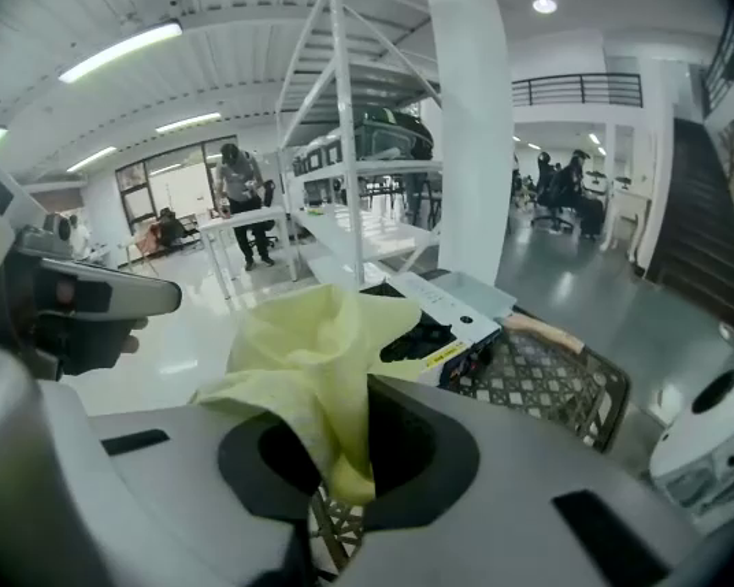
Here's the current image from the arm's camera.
Q: Tell me how far into the scene the stove at pixel (443, 320) sits, measured from the camera.
[A] 69 centimeters
[B] 34 centimeters
[C] 17 centimeters
A: [B] 34 centimeters
Q: Is the separation between the surface at (278, 288) and the camera under 160 centimeters?
[A] Yes
[B] No
A: [B] No
Q: Quick one: the surface at (312, 96) or the surface at (507, 264), which is farther out from the camera?
[A] the surface at (312, 96)
[B] the surface at (507, 264)
A: [B] the surface at (507, 264)
Q: Of the surface at (306, 216) and the surface at (260, 238), which has the smaller depth?
[A] the surface at (260, 238)
[B] the surface at (306, 216)
A: [B] the surface at (306, 216)
Q: Compare the depth of the surface at (344, 445) and the surface at (382, 236); which is closer to the camera?
[A] the surface at (382, 236)
[B] the surface at (344, 445)
A: [B] the surface at (344, 445)
Q: Could you work out the distance between the stove at pixel (443, 320) and the surface at (382, 236)?
[A] 93 centimeters
[B] 148 centimeters
[C] 58 centimeters
A: [A] 93 centimeters
Q: What's the spatial distance between the surface at (507, 264) and the surface at (306, 216)?
[A] 206 centimeters
[B] 130 centimeters
A: [A] 206 centimeters
